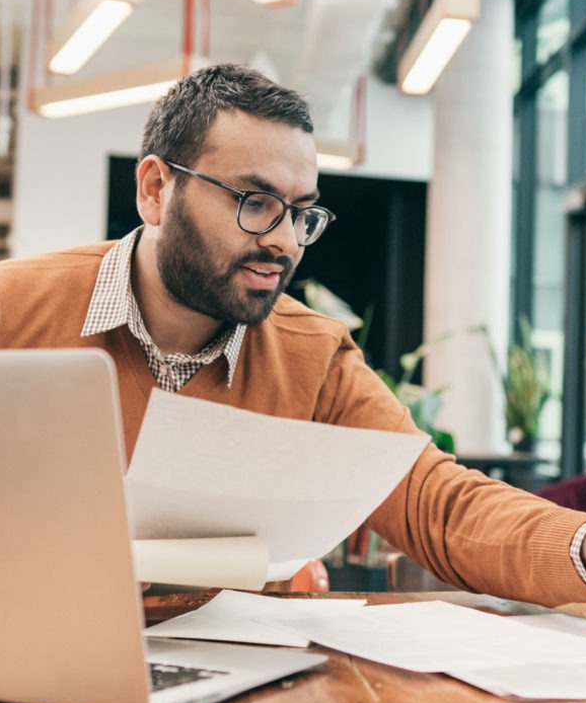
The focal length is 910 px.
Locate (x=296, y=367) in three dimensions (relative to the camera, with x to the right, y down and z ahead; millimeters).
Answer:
(6, 25, 1431)

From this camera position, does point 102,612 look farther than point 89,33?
No

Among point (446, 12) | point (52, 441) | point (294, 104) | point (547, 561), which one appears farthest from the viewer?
point (446, 12)

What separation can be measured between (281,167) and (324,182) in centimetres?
637

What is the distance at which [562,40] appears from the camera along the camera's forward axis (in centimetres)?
555

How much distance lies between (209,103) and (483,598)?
2.57ft

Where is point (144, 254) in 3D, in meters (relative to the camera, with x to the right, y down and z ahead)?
(-0.24, -0.16, 1.46)

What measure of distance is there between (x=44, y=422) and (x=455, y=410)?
556 cm

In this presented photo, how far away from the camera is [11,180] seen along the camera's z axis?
22.4ft

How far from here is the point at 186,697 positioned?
2.07 ft

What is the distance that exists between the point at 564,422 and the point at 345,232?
16.0 feet

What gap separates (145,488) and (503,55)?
19.4 ft

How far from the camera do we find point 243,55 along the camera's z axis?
6820 millimetres

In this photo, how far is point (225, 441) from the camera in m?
0.73

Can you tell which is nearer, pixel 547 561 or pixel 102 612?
pixel 102 612

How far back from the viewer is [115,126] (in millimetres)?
6671

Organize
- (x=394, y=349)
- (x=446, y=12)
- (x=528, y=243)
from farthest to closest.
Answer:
(x=394, y=349) → (x=528, y=243) → (x=446, y=12)

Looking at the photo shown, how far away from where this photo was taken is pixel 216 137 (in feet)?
4.29

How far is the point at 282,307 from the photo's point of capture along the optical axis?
1530mm

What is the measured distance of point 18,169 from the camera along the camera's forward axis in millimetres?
6500

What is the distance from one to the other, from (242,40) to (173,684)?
6407 mm

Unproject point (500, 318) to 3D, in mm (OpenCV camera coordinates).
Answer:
(1382, -220, 6057)

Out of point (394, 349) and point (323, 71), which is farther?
point (394, 349)
